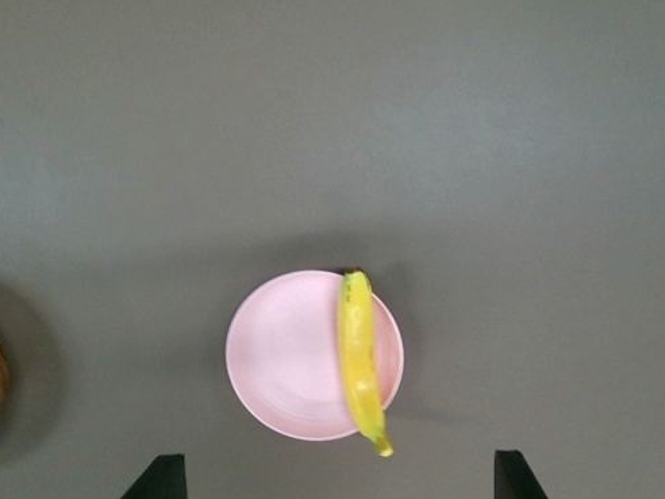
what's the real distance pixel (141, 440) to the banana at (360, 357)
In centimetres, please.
30.5 centimetres

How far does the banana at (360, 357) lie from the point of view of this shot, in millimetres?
532 millimetres

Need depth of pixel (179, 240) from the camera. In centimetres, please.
60.5 centimetres

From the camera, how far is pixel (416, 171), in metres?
0.573 metres

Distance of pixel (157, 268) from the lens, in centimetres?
61.2 centimetres

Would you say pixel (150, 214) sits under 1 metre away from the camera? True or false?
True

